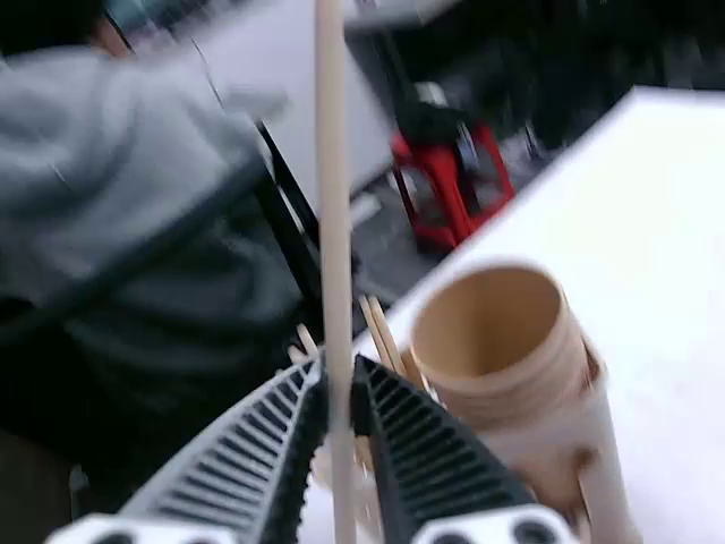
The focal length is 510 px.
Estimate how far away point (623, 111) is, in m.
0.571
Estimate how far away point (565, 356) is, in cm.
21.7
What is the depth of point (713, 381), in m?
0.339
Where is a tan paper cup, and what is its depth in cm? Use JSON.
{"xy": [496, 345], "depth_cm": 26.9}
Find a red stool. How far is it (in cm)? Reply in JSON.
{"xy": [434, 161], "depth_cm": 136.5}
